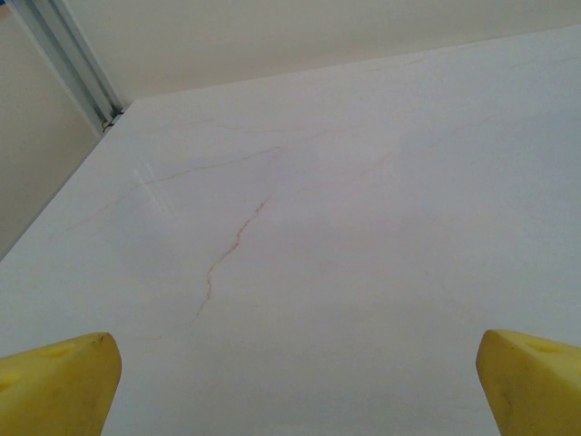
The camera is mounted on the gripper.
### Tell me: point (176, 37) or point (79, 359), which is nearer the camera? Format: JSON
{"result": "point (79, 359)"}

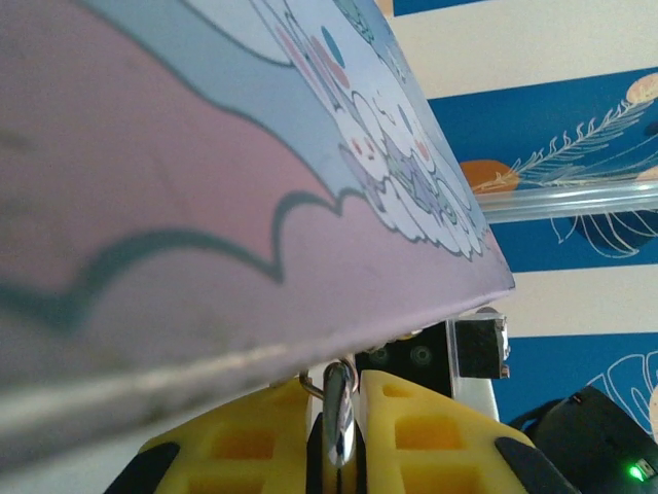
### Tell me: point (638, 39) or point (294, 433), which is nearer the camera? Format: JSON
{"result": "point (294, 433)"}

